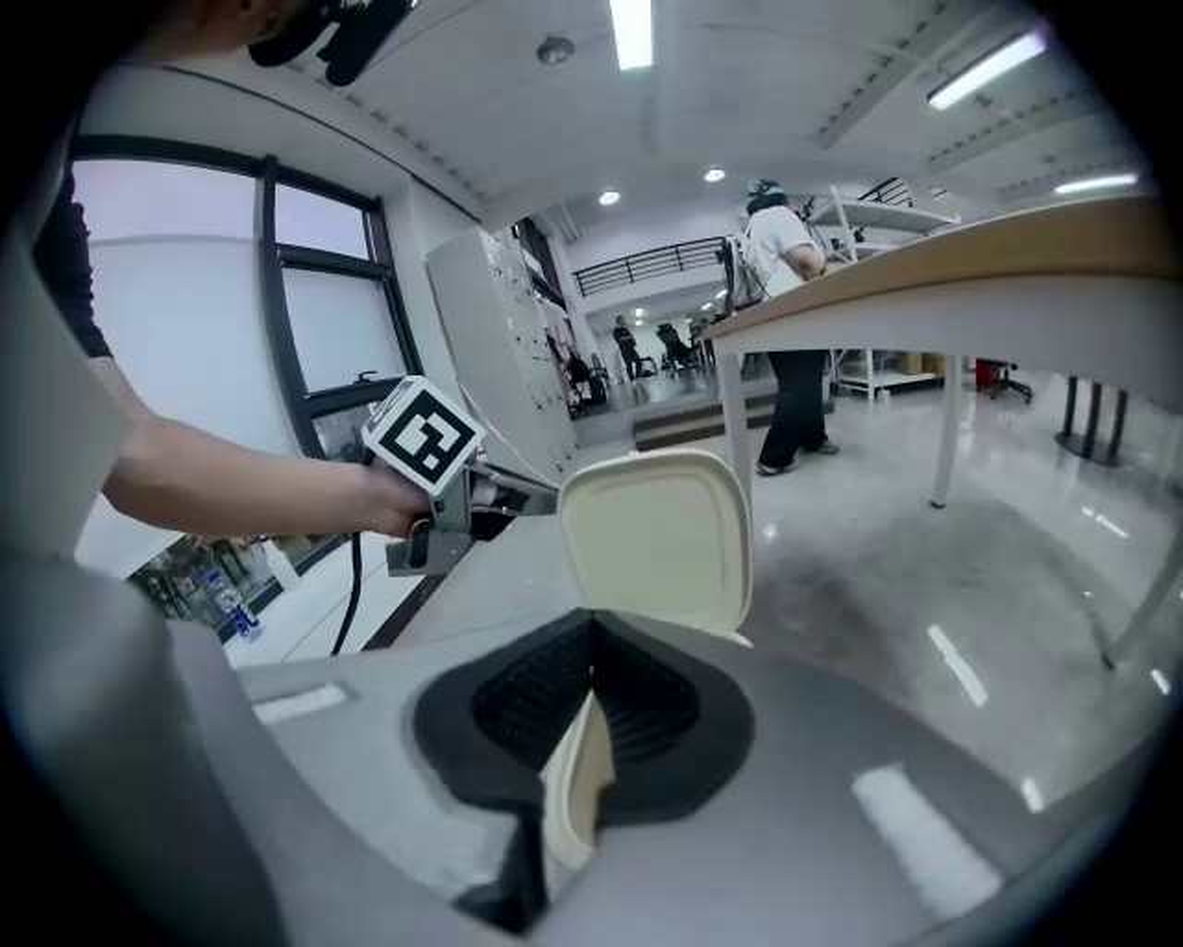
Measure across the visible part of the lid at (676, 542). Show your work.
Physical span ≈ 19.1 cm
Endpoints: (566, 542), (749, 542)
Span in the image = 749 - 566 = 183 px
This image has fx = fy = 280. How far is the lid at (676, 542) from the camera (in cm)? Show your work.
Distance = focal length * physical span / span in the image = 280 * 19.1 / 183 = 29.2 cm
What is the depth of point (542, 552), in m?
1.33
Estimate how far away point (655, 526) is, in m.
0.28
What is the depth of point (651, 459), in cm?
25.2
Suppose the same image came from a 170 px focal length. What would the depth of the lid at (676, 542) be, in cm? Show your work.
Distance = focal length * physical span / span in the image = 170 * 19.1 / 183 = 17.7 cm
